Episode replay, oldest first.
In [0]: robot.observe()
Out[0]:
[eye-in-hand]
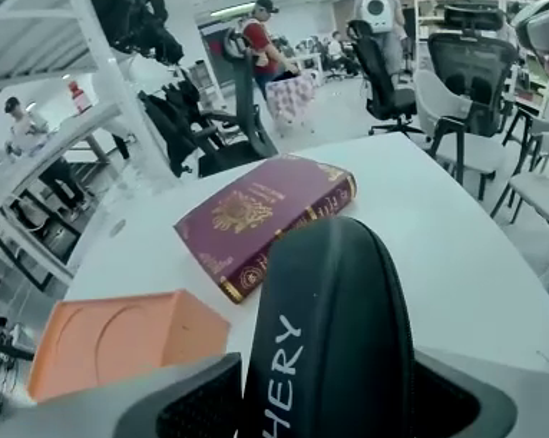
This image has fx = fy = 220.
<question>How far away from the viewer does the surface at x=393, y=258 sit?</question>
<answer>8.4 in.</answer>
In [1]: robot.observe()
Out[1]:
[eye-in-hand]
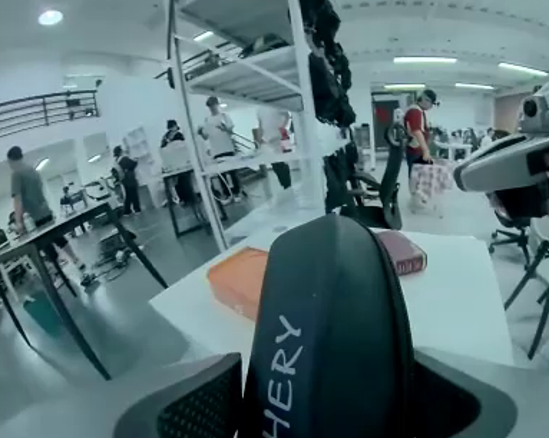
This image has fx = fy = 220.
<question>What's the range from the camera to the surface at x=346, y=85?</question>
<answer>84.3 in.</answer>
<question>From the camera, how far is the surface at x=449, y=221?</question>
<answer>88.3 in.</answer>
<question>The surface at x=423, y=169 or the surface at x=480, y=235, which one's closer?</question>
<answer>The surface at x=480, y=235.</answer>
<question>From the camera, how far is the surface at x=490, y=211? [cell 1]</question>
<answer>89.5 in.</answer>
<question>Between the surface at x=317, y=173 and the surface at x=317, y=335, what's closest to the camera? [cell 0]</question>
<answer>The surface at x=317, y=335.</answer>
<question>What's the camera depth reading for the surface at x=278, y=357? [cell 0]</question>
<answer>3.5 in.</answer>
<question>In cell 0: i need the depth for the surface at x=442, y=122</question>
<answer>30.3 in.</answer>
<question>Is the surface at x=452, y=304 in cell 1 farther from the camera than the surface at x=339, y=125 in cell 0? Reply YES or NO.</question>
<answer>NO.</answer>
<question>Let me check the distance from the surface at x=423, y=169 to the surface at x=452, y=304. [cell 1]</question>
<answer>106.9 in.</answer>
